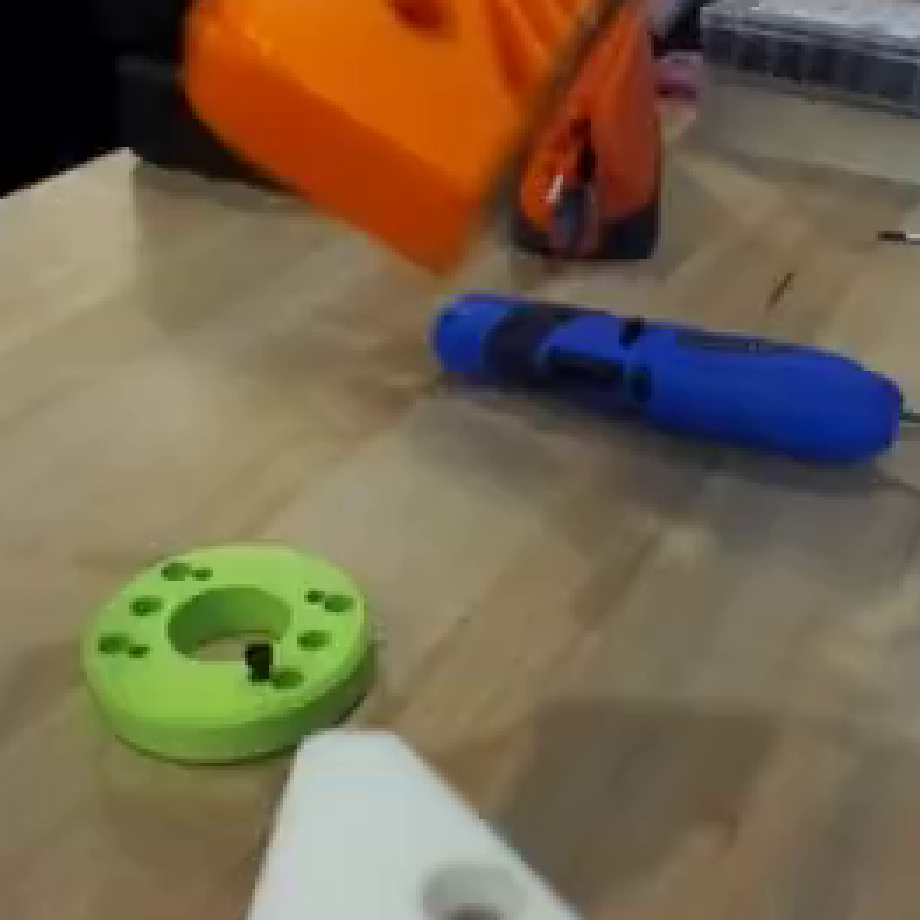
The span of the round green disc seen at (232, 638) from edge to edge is 83 mm.
